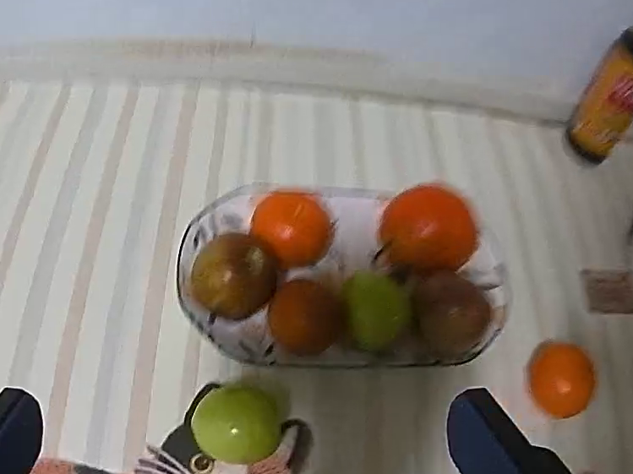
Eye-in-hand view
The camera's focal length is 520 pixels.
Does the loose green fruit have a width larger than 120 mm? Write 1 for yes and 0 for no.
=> 0
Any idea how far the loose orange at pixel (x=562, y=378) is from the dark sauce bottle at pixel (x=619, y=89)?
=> 318 mm
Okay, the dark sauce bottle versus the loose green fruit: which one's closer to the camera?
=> the loose green fruit
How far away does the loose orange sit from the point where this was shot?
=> 344 mm
